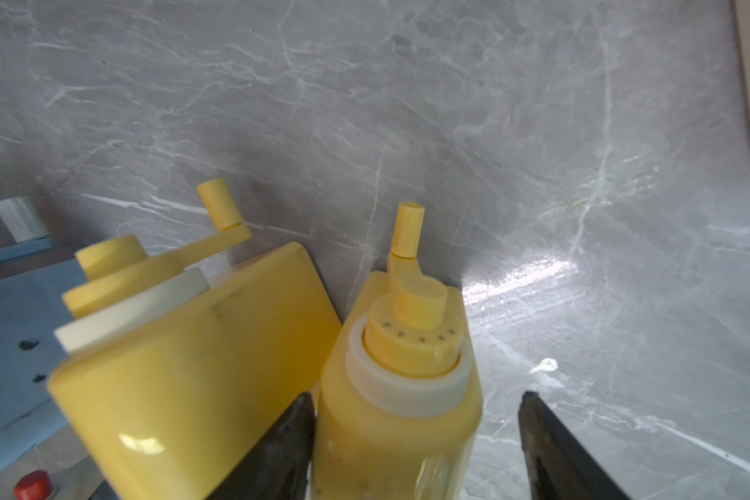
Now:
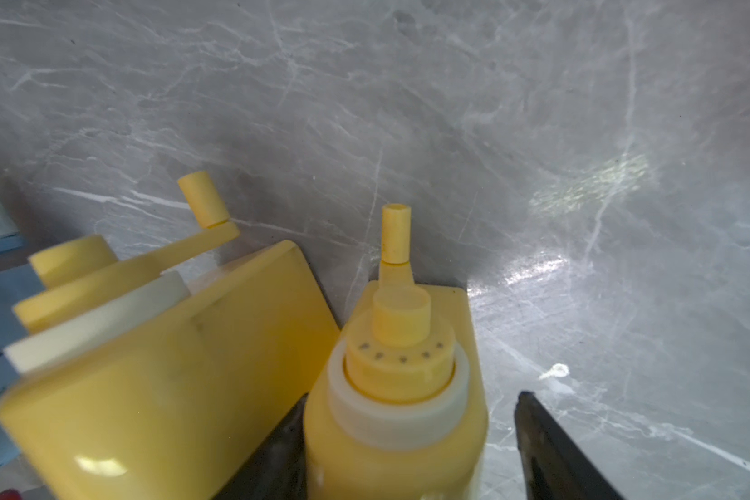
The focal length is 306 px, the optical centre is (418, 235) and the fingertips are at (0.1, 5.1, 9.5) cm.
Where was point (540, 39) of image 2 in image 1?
[524, 59]
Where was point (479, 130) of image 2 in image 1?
[470, 141]
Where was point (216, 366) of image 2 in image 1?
[233, 351]
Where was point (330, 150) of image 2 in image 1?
[334, 159]
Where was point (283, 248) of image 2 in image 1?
[291, 249]
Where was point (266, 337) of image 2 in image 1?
[275, 328]
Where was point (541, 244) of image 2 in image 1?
[529, 245]
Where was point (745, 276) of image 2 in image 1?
[719, 275]
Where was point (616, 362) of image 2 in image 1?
[602, 357]
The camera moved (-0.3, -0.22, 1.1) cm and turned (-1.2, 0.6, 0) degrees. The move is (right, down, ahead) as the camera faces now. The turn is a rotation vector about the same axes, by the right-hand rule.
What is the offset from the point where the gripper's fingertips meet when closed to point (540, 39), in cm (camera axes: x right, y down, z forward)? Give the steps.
Same point in image 1: (524, 59)
Lens distortion: small
Without the rotation = (524, 59) rotated by (1.2, -0.6, 0) degrees = (522, 51)
Disparity in x = 522 − 540 = -18 px
Pixels from centre = 522 − 418 = 104 px
Depth = (focal length × move right − pixels from centre × move ahead) / disparity = (306 × (-0.3) − 104 × 1.1) / (-18) = (-91.8 − 114.4) / (-18) = -206.2 / (-18) = 11.5 cm
Right of the camera ≈ 4.6 cm
Down from the camera ≈ -6.9 cm
Offset = (right, down, depth) − fingertips = (4.6, -6.9, 11.5) − (0.1, 5.1, 9.5) = (4.5, -12.0, 2.0) cm
If I closed now, would that point be between the fingertips? no
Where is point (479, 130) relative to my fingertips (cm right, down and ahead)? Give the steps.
Same point in image 1: (470, 141)
Lens distortion: small
Without the rotation = (470, 141) rotated by (1.2, -0.6, 0) degrees = (467, 134)
Disparity in x = 467 − 479 = -12 px
Pixels from centre = 467 − 418 = 49 px
Depth = (focal length × move right − pixels from centre × move ahead) / disparity = (306 × (-0.3) − 49 × 1.1) / (-12) = (-91.8 − 53.9) / (-12) = -145.7 / (-12) = 12.1 cm
Right of the camera ≈ 2.4 cm
Down from the camera ≈ -3.9 cm
Offset = (right, down, depth) − fingertips = (2.4, -3.9, 12.1) − (0.1, 5.1, 9.5) = (2.3, -9.0, 2.6) cm
If I closed now, would that point be between the fingertips? no
